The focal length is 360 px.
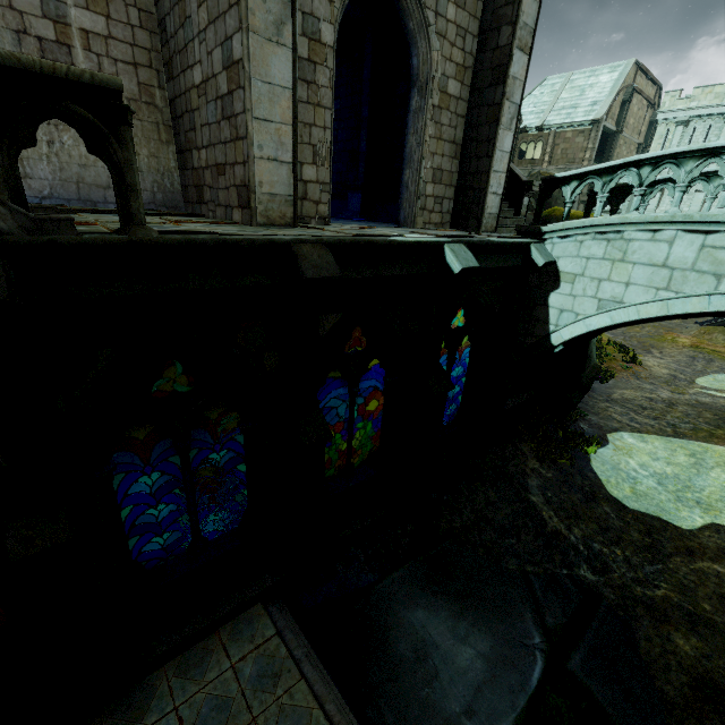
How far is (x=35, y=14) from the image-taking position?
20.8 feet

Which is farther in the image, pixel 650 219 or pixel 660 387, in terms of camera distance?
pixel 660 387

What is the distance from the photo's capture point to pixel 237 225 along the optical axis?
596cm

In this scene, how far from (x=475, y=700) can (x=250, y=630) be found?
3728 mm

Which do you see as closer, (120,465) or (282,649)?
(282,649)

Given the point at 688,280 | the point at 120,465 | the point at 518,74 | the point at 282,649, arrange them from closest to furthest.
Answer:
the point at 282,649 < the point at 688,280 < the point at 518,74 < the point at 120,465

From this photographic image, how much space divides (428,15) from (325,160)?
13.4 ft

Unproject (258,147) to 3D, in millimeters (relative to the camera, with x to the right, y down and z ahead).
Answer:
(-1625, -3366, 5684)

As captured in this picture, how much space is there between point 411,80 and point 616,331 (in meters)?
24.1

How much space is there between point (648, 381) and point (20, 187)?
71.4 ft

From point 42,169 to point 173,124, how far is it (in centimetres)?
271

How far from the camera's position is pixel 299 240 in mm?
4656

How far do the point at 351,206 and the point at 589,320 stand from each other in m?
8.73

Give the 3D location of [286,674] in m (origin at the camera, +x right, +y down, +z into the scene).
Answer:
(-1.17, 4.78, 5.55)

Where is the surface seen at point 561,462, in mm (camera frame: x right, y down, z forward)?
(5699, 2874, 10391)

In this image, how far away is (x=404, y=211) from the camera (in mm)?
9766

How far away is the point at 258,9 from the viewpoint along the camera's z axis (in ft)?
16.7

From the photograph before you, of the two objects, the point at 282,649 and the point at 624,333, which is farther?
the point at 624,333

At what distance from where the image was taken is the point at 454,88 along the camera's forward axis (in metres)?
9.15

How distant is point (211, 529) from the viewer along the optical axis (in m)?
6.52

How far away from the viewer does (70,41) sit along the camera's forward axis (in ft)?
22.0

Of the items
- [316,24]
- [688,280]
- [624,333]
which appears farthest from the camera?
[624,333]

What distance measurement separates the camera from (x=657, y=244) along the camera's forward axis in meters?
7.32
